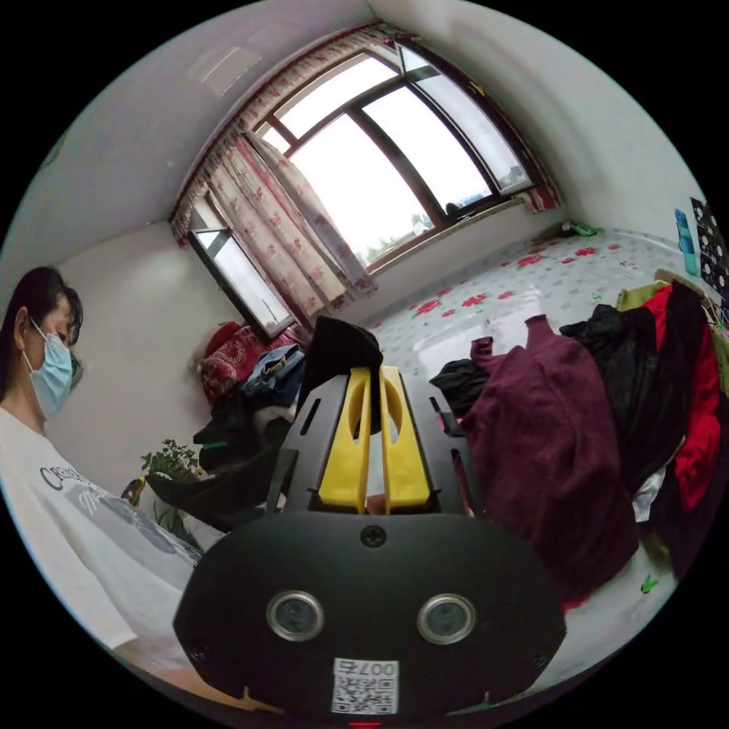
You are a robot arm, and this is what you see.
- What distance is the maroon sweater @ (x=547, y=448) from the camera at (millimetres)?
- Estimated at 314mm.
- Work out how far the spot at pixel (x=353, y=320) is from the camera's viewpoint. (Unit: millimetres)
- Depth: 2140mm.
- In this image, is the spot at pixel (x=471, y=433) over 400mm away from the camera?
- yes
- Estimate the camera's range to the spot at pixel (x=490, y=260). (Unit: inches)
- About 60.2in.
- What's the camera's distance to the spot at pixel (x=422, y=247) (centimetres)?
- The spot at pixel (x=422, y=247) sits about 165.7cm away.
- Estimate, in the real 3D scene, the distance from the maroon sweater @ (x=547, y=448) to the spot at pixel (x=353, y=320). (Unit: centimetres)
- About 201.0cm apart.
